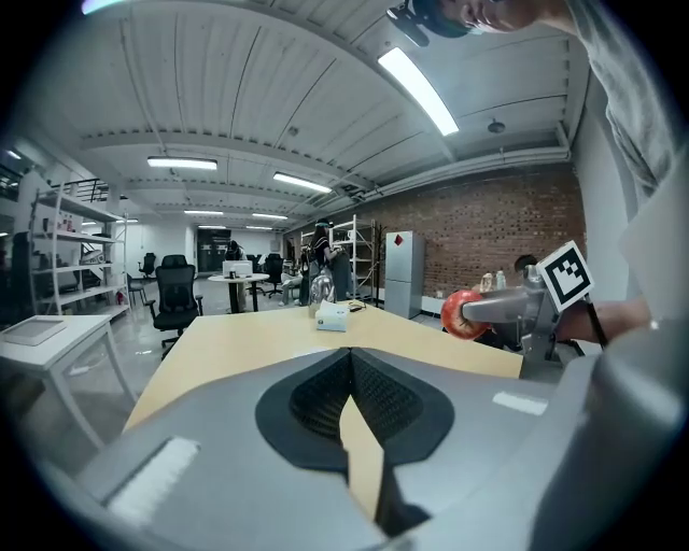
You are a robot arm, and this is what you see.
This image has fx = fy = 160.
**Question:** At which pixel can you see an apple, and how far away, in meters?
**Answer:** (x=452, y=313), 0.21 m

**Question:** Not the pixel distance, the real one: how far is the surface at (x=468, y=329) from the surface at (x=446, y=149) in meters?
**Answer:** ~2.71 m

